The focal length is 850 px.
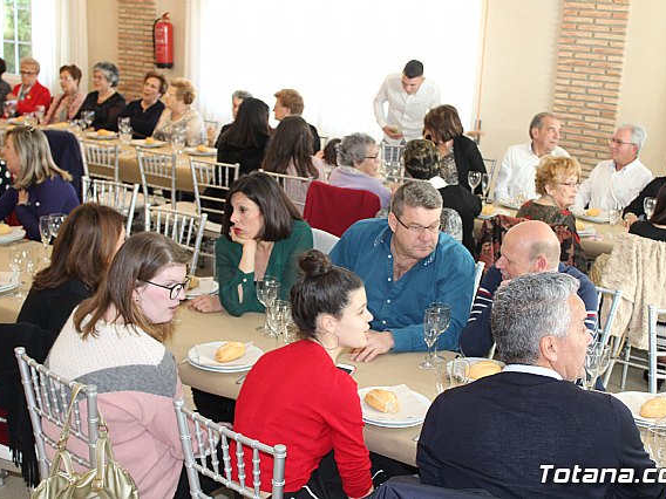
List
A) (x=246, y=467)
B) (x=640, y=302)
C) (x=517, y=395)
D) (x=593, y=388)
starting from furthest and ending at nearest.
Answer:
(x=640, y=302) → (x=593, y=388) → (x=246, y=467) → (x=517, y=395)

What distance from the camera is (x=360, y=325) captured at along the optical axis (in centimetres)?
253

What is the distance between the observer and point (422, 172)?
490 centimetres

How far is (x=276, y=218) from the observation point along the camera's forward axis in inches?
142

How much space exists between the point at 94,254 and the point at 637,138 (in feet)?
15.0

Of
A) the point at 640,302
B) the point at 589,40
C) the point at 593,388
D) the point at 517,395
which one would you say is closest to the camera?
the point at 517,395

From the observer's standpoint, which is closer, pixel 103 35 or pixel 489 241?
pixel 489 241

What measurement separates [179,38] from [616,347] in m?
8.41

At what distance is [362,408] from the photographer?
258cm

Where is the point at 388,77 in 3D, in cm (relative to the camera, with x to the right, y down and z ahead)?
(56, -172, 848)

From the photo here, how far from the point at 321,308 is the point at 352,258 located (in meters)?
1.19

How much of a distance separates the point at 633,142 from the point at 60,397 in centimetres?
508

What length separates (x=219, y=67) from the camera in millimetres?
10655

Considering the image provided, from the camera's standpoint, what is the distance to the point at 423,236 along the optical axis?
335cm

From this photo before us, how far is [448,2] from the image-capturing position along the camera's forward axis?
8.68 m

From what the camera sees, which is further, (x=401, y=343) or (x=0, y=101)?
(x=0, y=101)

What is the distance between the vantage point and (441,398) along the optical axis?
6.78 ft

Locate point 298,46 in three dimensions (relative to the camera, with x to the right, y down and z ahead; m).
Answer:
(-0.40, -2.38, 9.93)

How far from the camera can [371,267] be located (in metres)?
3.56

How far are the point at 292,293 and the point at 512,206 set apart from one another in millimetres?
3666

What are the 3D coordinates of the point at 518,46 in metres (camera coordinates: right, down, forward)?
(1.81, -1.99, 8.26)

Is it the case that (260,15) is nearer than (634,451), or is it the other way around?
(634,451)

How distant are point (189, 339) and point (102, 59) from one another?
9657 millimetres
